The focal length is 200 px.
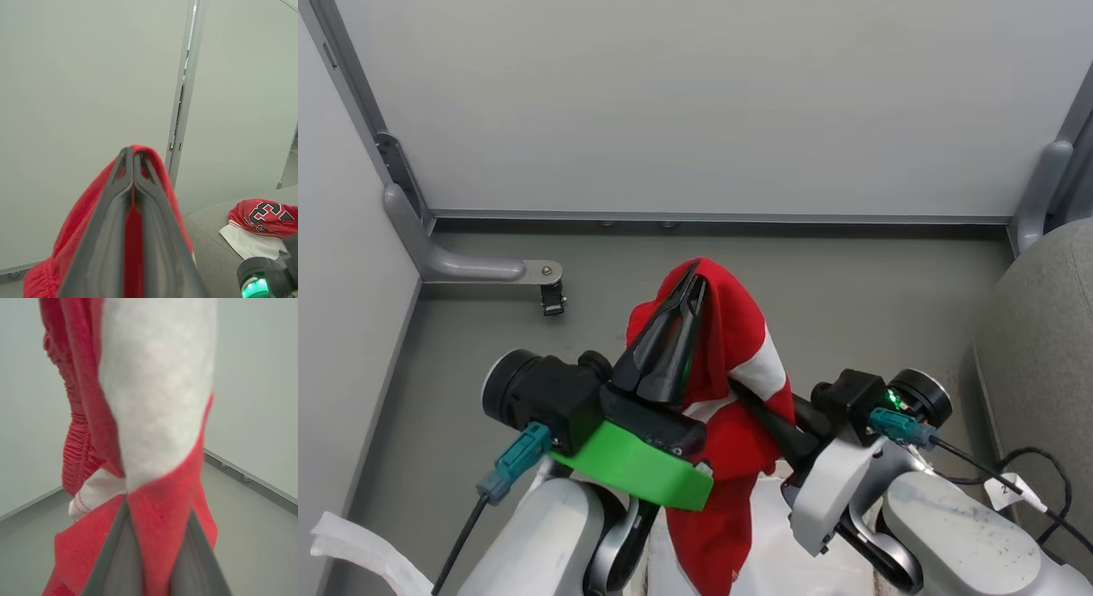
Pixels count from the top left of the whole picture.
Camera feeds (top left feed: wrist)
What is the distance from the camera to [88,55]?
0.562m

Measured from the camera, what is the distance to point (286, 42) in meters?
1.089

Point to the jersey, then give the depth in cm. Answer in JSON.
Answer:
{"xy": [276, 215], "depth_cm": 49.3}

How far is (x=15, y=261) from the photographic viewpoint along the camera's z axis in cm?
59.3

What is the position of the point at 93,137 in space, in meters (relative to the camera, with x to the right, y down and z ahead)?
(-0.176, -0.038, 0.633)

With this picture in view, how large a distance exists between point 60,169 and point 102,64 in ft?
1.127

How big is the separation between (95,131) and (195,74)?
1.509 feet

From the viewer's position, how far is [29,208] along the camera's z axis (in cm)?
57.3

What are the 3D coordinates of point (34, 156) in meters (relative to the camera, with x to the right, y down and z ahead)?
(-0.321, 0.021, 0.544)

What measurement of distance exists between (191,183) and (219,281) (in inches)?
19.17

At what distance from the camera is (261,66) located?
1018 mm

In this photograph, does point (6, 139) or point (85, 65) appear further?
point (85, 65)

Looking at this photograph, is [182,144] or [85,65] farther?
[182,144]

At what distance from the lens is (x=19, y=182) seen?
53.9cm

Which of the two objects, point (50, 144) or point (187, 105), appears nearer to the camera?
point (50, 144)

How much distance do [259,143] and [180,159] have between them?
0.546 meters

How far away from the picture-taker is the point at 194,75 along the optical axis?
809 millimetres

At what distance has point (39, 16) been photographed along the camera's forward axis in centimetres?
46.4
